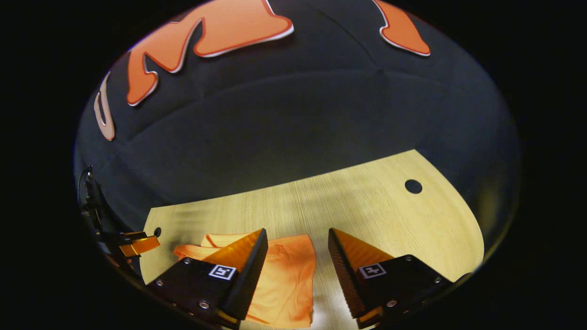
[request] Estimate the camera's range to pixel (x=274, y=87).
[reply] 22.2 centimetres
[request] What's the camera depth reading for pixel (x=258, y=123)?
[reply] 26.9 centimetres
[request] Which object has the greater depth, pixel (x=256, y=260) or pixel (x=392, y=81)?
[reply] Pixel (x=392, y=81)
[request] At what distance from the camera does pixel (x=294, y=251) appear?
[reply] 24.2 centimetres
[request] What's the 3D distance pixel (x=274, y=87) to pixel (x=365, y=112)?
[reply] 18.9 centimetres
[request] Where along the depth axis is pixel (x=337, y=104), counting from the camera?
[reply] 25.7 centimetres
